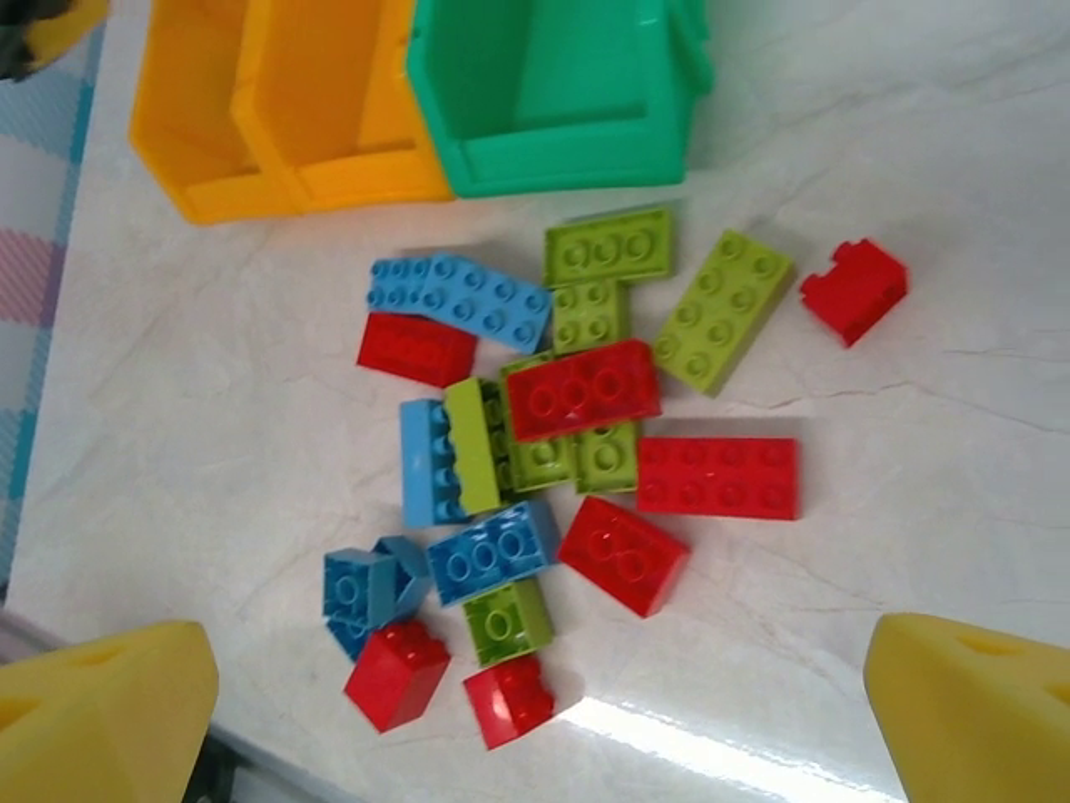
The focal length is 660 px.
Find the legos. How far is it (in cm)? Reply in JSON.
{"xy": [577, 410], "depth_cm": 28.5}
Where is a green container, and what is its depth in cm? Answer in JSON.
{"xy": [552, 159], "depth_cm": 29.8}
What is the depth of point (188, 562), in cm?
46.4
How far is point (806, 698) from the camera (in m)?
0.254
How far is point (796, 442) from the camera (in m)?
0.254
